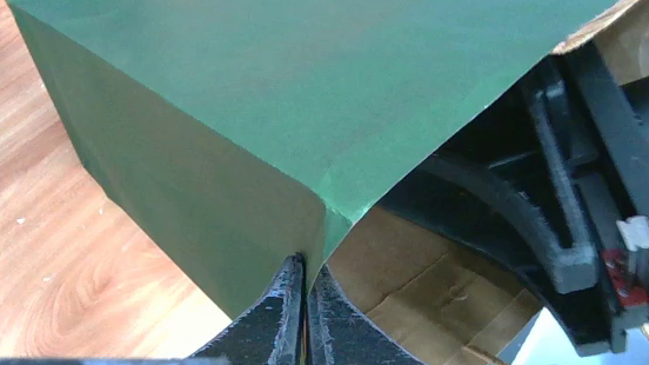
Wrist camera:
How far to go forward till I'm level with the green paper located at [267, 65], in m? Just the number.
0.063
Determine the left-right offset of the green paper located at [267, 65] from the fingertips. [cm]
left by 1.3
